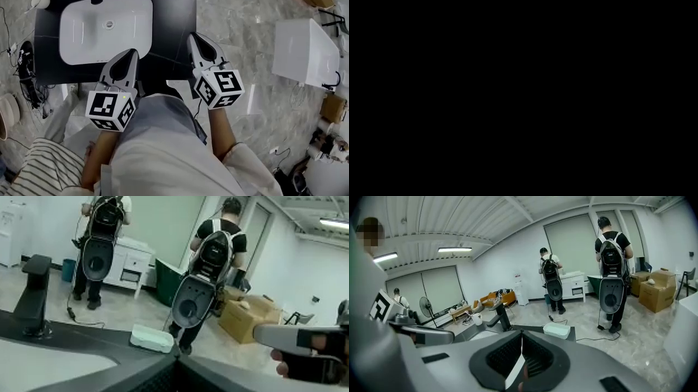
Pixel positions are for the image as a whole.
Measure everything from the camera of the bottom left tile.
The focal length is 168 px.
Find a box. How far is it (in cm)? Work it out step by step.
Position in the image: (151, 339)
Edges: (131, 333), (172, 345)
Size in the image = sqrt((172 - 131)^2 + (345 - 333)^2) = 43 px
True size: about 12.0 cm
Distance from the camera = focal length * true size / size in the image = 168 * 12.0 / 43 = 46.9 cm
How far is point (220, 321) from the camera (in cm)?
273.3
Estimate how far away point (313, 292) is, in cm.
362.4
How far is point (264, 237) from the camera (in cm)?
383.4
